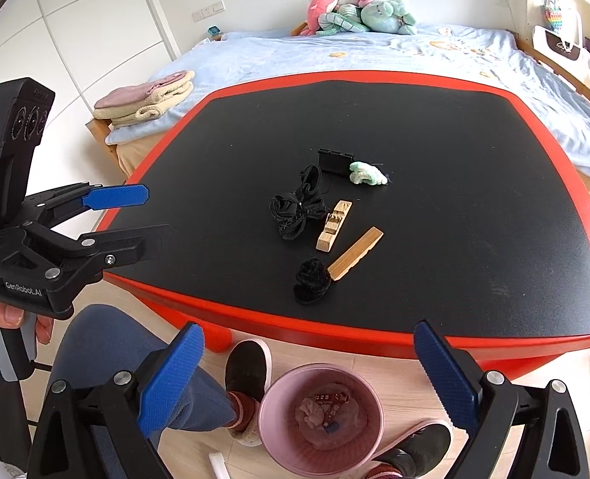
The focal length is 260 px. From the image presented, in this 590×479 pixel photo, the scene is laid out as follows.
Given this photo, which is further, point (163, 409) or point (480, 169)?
point (480, 169)

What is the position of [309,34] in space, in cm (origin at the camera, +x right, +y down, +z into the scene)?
(6.5, -111.3, 109.7)

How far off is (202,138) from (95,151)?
126.2cm

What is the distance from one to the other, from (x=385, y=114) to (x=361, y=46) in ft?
2.509

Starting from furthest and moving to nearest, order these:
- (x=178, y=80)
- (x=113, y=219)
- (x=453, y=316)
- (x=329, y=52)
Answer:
(x=329, y=52) → (x=178, y=80) → (x=113, y=219) → (x=453, y=316)

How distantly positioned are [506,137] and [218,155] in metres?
0.418

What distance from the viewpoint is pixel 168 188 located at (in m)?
0.340

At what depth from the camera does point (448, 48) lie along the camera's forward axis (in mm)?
743

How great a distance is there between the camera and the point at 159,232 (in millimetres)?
119

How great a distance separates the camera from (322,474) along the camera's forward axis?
0.944 ft

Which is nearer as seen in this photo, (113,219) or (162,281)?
(162,281)

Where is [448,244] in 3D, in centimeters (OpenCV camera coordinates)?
(13.0, 0.3, 19.4)

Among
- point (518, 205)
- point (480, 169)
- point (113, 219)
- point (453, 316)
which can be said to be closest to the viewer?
point (453, 316)

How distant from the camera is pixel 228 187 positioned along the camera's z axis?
30.4 cm

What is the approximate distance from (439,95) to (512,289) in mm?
355

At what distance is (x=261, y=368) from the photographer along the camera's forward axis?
1.917 feet

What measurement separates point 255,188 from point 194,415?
31.2 cm

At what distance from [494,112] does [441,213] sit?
0.281 meters

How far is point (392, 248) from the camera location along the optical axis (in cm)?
20.6

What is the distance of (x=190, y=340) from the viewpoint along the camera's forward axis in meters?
0.096

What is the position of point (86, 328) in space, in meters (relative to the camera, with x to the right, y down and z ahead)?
(-0.217, 0.088, 0.195)

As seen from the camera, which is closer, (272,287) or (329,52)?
(272,287)

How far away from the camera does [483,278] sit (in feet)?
0.553
